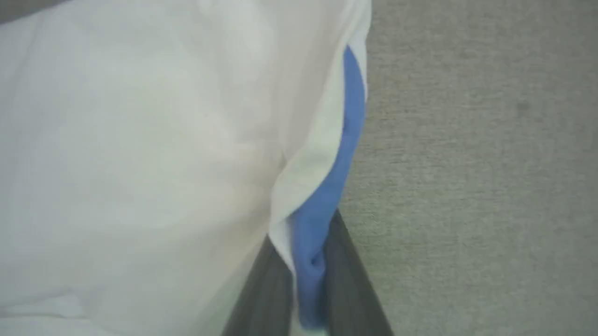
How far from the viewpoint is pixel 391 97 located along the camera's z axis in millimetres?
105

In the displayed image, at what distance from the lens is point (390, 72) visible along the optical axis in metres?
0.105

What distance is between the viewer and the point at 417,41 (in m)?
0.103

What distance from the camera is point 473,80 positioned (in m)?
0.104

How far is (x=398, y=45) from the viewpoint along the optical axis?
0.103m

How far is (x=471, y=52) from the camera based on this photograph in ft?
0.337

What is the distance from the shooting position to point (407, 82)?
0.345 ft

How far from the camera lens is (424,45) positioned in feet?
0.337

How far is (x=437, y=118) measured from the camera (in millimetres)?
104
